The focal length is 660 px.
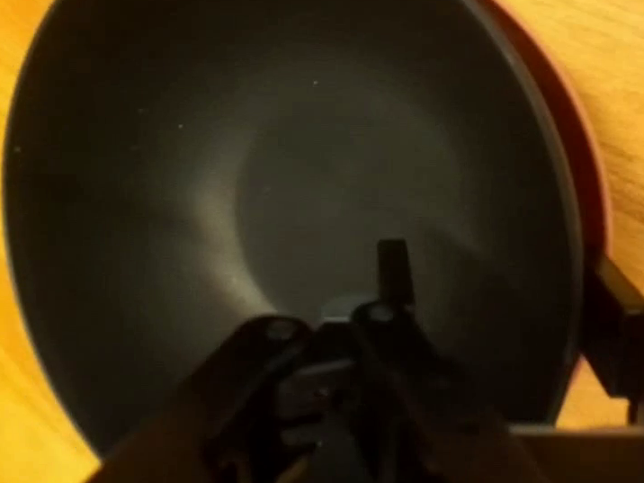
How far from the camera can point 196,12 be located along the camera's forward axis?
0.192m

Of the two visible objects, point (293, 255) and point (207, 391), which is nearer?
point (207, 391)

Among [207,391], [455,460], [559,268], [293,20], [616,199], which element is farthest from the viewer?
[616,199]

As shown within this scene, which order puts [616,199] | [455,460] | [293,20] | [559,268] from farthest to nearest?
[616,199], [293,20], [559,268], [455,460]

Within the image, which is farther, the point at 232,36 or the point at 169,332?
the point at 169,332

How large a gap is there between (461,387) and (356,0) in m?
0.122

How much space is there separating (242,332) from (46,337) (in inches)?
4.42

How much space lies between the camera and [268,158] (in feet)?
0.737

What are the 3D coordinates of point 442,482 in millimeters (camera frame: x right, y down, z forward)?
(14, 28, 77)

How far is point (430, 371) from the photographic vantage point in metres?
0.100

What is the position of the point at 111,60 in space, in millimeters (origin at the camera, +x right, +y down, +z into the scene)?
(-62, -54, 199)

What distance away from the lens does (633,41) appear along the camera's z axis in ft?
0.681

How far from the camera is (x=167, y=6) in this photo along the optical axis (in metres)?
0.189

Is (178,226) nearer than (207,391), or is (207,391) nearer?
(207,391)

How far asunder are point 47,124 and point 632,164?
18.7 cm

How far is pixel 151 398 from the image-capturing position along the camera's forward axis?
0.221 meters

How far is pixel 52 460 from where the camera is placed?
34.9 cm

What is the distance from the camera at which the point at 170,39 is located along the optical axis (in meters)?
0.198

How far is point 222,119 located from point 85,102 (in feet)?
0.137

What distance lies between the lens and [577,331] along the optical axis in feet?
0.489

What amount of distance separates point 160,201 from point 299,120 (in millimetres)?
55

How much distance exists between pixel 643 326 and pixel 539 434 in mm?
40

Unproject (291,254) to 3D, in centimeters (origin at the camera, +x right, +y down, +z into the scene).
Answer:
(-1.0, 0.5, 23.3)
